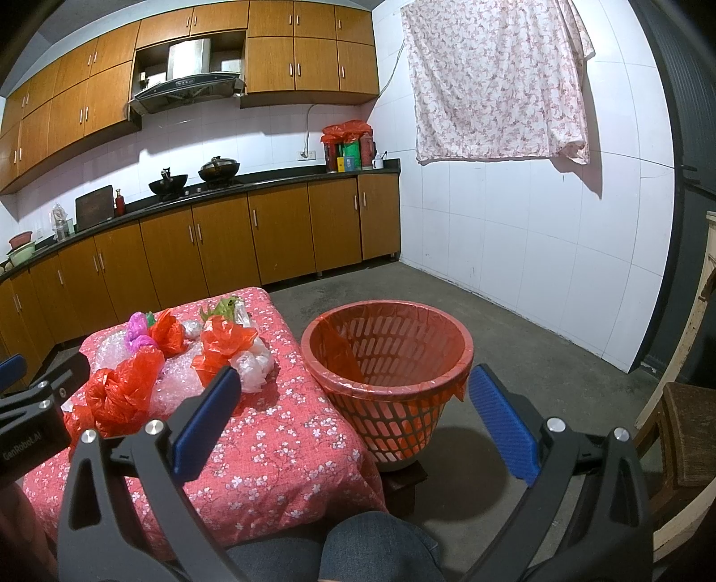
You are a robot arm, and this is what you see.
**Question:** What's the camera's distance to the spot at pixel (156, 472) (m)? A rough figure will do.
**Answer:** 0.04 meters

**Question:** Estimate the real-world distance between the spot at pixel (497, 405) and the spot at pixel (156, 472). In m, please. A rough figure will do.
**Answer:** 0.11 meters

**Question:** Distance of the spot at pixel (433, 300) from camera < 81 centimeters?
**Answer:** nope

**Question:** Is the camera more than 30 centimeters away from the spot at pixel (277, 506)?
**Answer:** nope

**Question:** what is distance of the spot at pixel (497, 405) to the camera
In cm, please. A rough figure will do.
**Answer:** 8 centimeters

